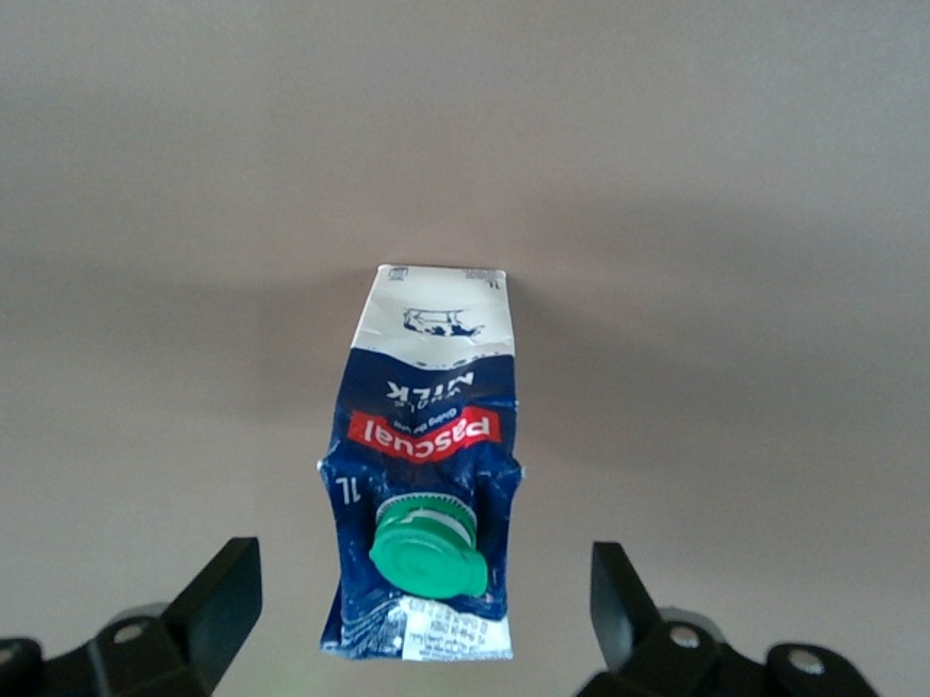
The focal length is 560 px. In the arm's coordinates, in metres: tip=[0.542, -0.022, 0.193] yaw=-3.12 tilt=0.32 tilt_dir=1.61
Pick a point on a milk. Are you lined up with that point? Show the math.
Milk: at (423, 465)
Where the gripper would land: (431, 555)
Error right in the image ≈ -0.003 m
Error up in the image ≈ 0.017 m
Image right, in the arm's axes = (cos(yaw), sin(yaw)) = (cos(-3.12), sin(-3.12)) = (-1.000, -0.022)
Image up, in the arm's axes = (-sin(yaw), cos(yaw)) = (0.022, -1.000)
Move = error right · image right + error up · image up = -0.003 · (-1.000, -0.022) + 0.017 · (0.022, -1.000) = (0.003, -0.017) m
New position = tip + move = (0.542, -0.022) + (0.003, -0.017) = (0.545, -0.039) m
Distance to move = √(0.003² + (-0.017)²) = 0.017 m
Lined up (within 0.02 m)? 0.017 < 0.02, so yes
